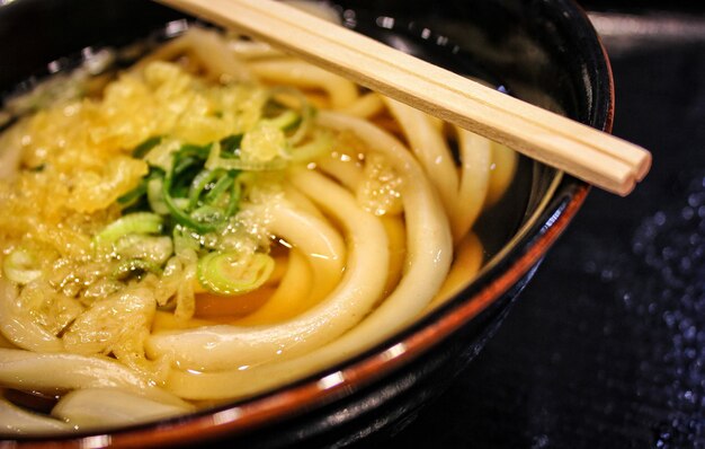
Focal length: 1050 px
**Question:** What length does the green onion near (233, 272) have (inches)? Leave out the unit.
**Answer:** 0.7

